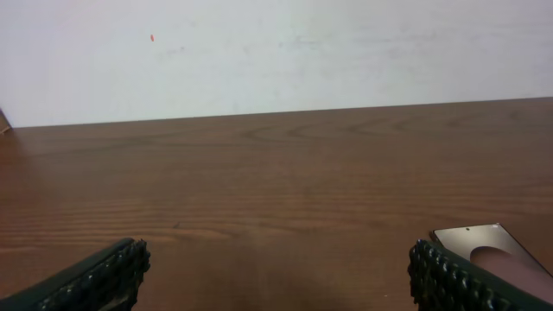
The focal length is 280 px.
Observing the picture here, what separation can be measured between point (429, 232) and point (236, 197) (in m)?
0.235

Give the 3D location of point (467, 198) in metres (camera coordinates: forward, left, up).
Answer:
(0.355, -0.241, -0.054)

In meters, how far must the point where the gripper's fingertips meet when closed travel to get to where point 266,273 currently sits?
0.197

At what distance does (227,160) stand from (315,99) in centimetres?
26.2

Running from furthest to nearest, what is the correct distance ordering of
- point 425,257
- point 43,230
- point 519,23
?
1. point 519,23
2. point 43,230
3. point 425,257

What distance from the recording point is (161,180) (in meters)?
0.412

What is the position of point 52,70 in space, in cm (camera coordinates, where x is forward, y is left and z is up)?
(55.8, 45.5, 17.1)

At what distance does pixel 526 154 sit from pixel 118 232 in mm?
594

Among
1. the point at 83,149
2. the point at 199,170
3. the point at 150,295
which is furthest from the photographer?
the point at 83,149

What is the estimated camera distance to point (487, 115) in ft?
1.839

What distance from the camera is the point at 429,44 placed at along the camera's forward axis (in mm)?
566

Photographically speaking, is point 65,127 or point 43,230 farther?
point 65,127

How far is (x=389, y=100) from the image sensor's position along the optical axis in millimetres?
619

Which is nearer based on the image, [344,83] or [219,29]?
[219,29]

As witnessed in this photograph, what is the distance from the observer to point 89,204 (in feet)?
1.215

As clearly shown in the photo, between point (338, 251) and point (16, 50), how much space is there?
0.690 meters

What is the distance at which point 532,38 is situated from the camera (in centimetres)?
56.8

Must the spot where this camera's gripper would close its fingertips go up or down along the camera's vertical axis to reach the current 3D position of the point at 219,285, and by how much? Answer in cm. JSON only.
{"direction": "down", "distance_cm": 8.9}

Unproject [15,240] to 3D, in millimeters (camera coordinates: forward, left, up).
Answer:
(321, 304, -98)

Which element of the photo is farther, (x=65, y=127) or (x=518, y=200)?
(x=65, y=127)

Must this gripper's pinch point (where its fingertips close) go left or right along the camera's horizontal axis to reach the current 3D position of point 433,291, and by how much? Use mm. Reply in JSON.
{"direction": "right", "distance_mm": 48}

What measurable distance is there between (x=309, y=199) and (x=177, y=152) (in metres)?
0.251

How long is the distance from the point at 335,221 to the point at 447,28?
1.575ft

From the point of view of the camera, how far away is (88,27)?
20.67 inches

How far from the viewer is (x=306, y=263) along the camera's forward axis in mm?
281

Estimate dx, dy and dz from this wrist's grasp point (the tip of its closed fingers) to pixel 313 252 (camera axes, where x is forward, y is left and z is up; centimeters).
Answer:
(19.8, -3.7, -6.8)

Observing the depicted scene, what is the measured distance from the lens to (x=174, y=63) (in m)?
0.563
